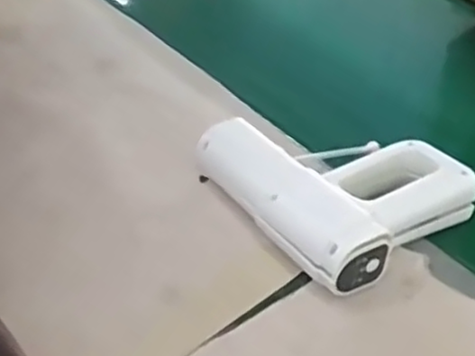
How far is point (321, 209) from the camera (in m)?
0.62
